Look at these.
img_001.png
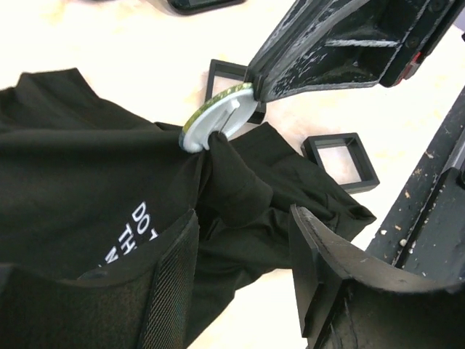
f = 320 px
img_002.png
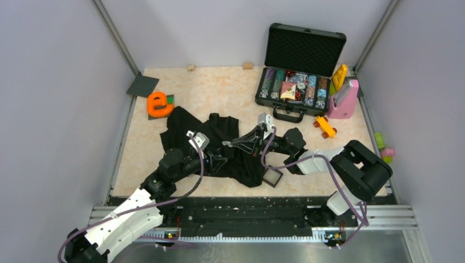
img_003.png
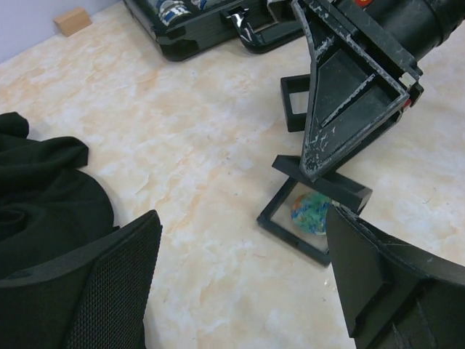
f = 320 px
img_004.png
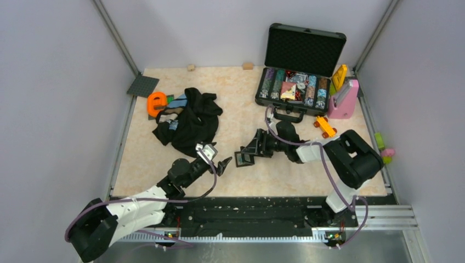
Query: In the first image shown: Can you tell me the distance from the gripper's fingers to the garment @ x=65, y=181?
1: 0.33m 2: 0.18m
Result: 2: 0.18m
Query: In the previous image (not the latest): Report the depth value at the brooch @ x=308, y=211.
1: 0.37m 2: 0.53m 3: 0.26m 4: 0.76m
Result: 3: 0.26m
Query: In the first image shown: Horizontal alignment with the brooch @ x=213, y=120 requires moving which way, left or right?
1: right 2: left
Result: 2: left
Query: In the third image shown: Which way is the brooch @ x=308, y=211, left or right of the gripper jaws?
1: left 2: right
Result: 2: right
